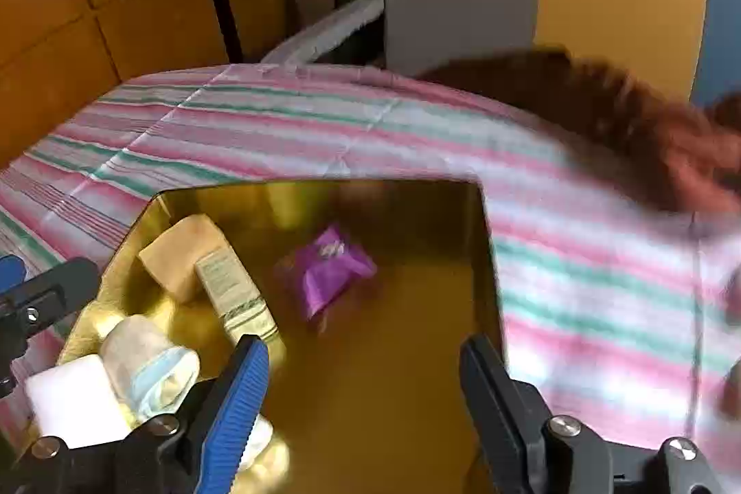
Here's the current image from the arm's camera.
Operator: What's the actual width across the purple packet at pixel (321, 269)? Report lengths in cm. Tell me briefly.
Robot: Roughly 5.6 cm.
Operator: How far does the camera sit from the purple packet at pixel (321, 269)? Report lengths in cm. Answer in a sentence.
Robot: The camera is 28.6 cm from the purple packet at pixel (321, 269).
Operator: So how far away from us is the brown cloth at pixel (687, 157) in this picture? Report lengths in cm. Tell me briefly.
Robot: Close to 30.1 cm.
